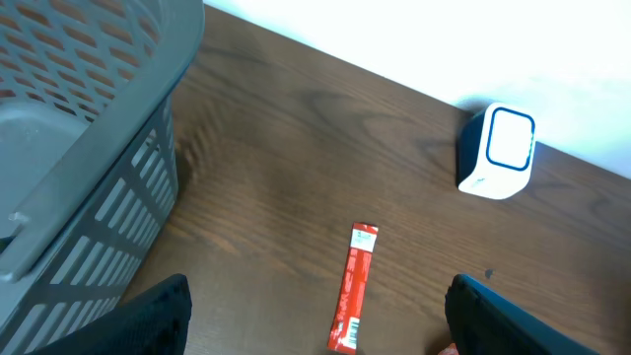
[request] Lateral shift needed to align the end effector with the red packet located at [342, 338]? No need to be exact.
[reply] Right by 3 cm
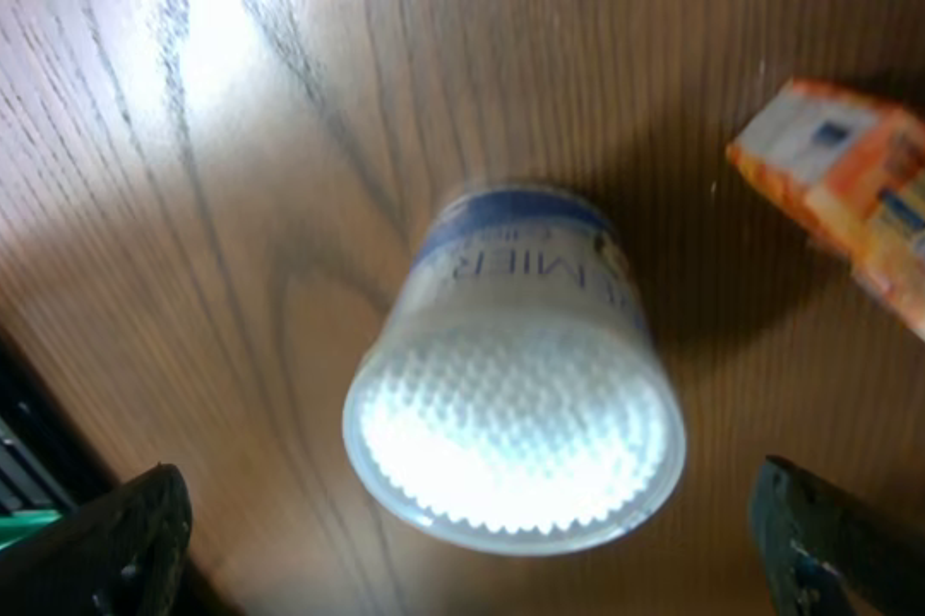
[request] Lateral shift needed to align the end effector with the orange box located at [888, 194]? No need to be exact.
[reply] Right by 9 cm
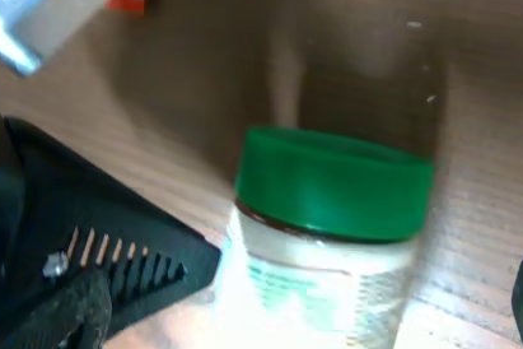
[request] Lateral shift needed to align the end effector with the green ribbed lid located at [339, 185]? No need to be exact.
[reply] Right by 1 cm
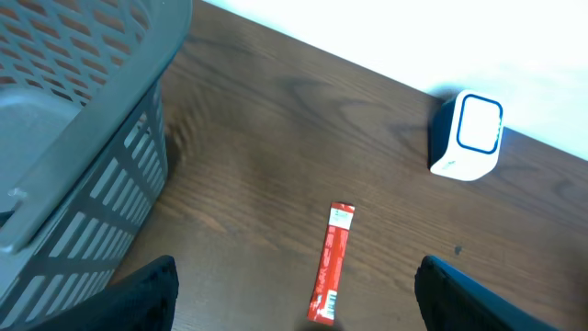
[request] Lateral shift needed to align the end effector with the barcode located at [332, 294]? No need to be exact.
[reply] Right by 5 cm
